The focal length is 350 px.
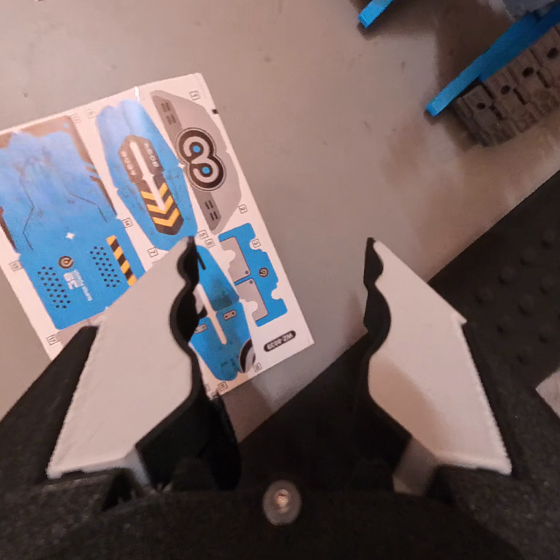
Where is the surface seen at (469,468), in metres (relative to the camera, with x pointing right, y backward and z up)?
(0.032, -0.060, -0.032)

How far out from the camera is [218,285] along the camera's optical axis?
0.664 ft

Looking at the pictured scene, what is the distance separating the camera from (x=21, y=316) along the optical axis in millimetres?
178

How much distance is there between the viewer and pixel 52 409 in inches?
2.75

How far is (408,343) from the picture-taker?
0.084 m

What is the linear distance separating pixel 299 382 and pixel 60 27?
0.748 feet

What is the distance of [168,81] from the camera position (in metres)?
0.188

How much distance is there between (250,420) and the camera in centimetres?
21.1

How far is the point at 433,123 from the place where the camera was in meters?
0.231

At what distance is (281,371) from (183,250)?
12.0 centimetres

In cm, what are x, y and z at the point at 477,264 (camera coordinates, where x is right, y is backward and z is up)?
(13.1, -23.1, 1.0)

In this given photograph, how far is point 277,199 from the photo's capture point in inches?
8.18

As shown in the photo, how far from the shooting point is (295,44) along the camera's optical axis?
8.05 inches

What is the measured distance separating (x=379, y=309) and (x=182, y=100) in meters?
0.160

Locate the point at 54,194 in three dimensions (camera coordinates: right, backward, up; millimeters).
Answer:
(-113, -179, 43)

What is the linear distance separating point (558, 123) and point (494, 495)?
1.010 ft

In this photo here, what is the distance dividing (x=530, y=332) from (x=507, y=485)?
220 millimetres
